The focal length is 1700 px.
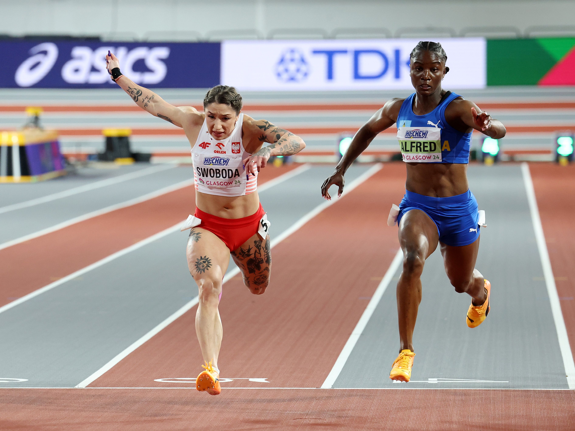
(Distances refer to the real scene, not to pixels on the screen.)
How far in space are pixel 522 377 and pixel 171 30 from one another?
151ft

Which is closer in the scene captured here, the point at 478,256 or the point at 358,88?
the point at 478,256

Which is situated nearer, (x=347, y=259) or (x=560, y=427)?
(x=560, y=427)

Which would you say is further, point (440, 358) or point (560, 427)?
point (440, 358)

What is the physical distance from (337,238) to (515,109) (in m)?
28.8

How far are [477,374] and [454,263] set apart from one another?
1.65 metres

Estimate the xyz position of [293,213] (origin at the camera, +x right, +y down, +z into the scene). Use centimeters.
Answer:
(12, -5, 3300)

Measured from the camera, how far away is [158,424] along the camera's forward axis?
10382 mm

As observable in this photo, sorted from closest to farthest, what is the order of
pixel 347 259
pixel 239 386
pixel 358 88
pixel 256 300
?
pixel 239 386 < pixel 256 300 < pixel 347 259 < pixel 358 88

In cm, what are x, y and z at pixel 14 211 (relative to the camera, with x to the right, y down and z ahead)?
(-550, -8, 3426)

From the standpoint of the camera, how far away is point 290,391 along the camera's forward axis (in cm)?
1239

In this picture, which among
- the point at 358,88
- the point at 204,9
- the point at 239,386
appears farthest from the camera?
the point at 204,9

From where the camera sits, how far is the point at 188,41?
4996 centimetres

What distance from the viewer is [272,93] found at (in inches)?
2286

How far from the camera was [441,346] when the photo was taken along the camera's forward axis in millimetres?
15450

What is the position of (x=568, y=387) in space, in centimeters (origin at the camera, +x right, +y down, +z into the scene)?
(207, 127, 1251)

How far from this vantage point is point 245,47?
164 ft

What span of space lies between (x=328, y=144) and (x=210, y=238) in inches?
1818

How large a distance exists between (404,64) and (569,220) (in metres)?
18.7

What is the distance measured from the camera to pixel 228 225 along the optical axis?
11840 mm

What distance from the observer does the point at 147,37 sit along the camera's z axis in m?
57.8

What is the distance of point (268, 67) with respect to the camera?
50.1 metres

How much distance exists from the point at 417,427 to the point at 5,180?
115ft
